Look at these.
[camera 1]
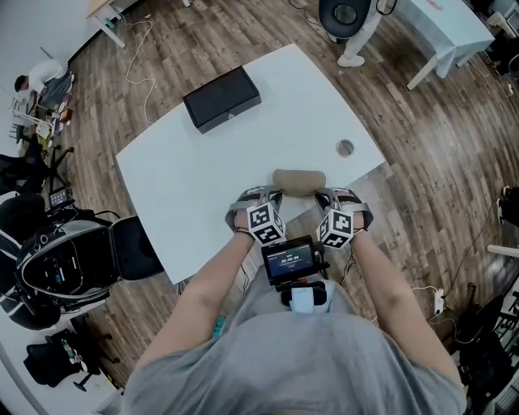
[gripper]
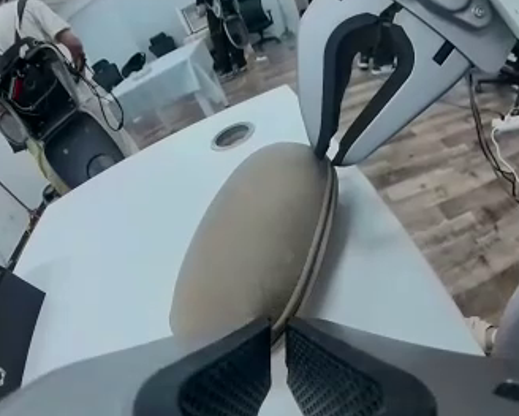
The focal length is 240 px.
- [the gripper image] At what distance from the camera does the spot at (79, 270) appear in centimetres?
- The depth is 26.3 centimeters.
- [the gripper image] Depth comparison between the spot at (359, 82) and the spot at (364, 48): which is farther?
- The spot at (359, 82) is the more distant one.
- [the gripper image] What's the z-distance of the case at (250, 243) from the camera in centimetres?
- Looks like 12.1 centimeters.
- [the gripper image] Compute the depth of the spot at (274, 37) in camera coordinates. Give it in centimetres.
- The camera is 382.6 centimeters from the spot at (274, 37).
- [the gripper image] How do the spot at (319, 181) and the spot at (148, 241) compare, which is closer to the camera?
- It's the spot at (319, 181).
